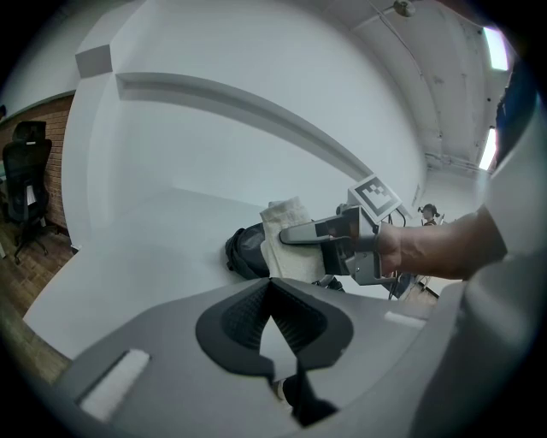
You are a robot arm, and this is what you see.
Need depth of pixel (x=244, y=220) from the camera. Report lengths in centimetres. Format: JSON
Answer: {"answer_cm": 64.6}
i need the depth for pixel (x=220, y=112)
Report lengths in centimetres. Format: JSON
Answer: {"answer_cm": 70.0}
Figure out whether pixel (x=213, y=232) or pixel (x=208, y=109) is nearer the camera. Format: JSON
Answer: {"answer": "pixel (x=213, y=232)"}
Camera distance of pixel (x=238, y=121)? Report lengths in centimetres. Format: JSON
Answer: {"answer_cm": 76.6}
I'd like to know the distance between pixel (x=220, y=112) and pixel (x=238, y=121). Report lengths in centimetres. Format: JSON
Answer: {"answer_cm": 14.7}
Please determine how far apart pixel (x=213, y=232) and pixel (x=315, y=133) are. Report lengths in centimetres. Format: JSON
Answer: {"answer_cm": 104.8}
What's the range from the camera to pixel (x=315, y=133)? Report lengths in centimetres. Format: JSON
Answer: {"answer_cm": 91.5}
